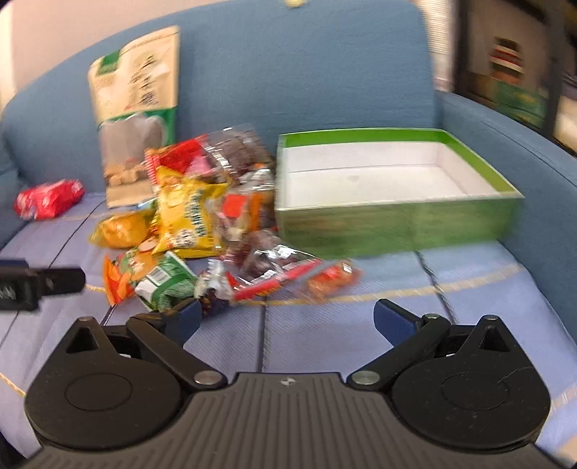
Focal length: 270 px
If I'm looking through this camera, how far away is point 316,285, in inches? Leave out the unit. 9.1
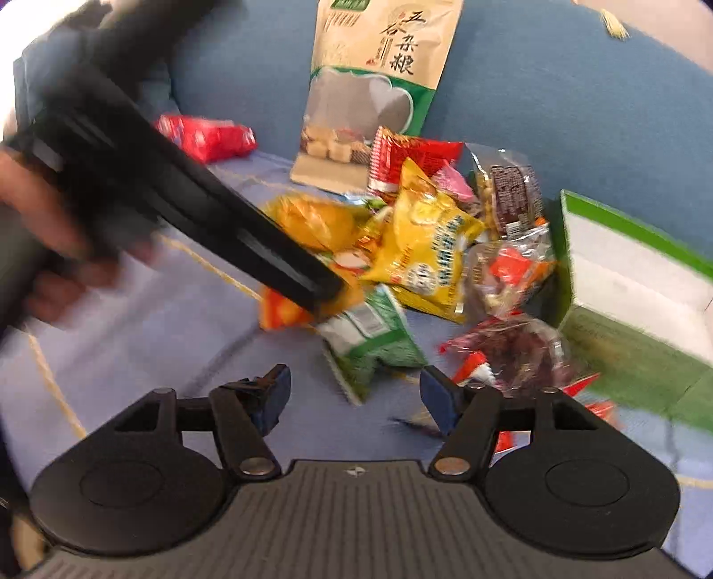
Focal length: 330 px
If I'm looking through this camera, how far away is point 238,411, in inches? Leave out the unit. 3.0
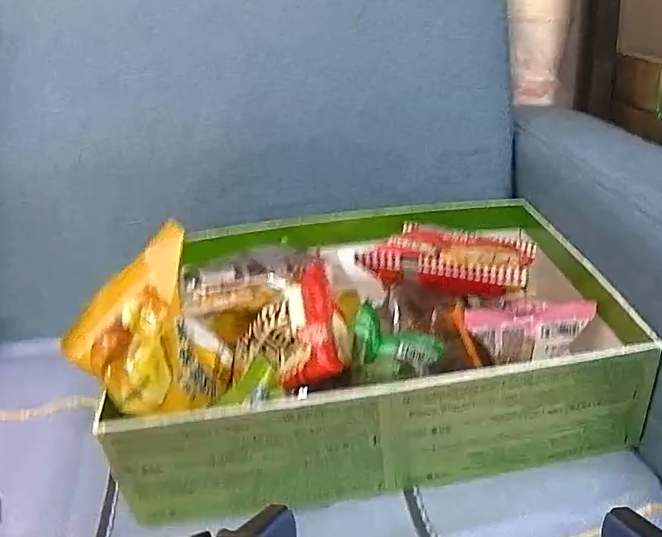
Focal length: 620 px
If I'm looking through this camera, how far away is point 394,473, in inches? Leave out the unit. 11.1
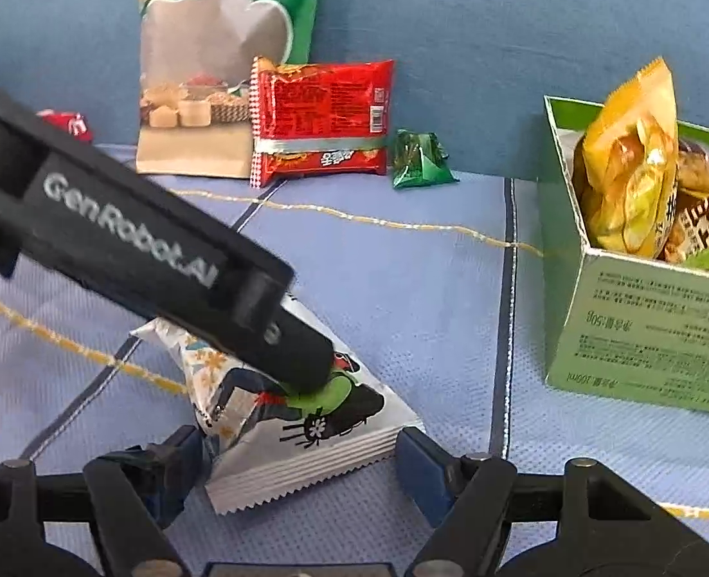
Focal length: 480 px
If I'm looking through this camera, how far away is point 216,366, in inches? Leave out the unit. 6.0
